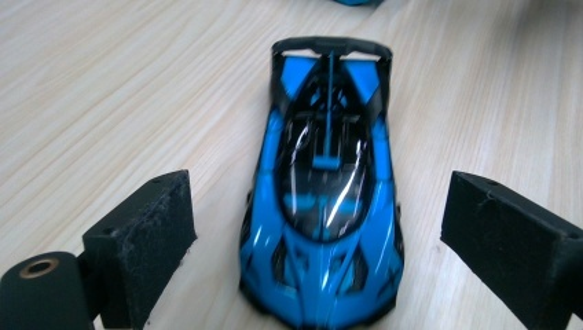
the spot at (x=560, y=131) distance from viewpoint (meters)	0.177
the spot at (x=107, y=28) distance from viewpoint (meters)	0.241
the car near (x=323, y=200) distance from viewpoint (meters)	0.131
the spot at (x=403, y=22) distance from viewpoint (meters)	0.236
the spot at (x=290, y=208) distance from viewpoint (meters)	0.131
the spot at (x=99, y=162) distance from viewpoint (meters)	0.173
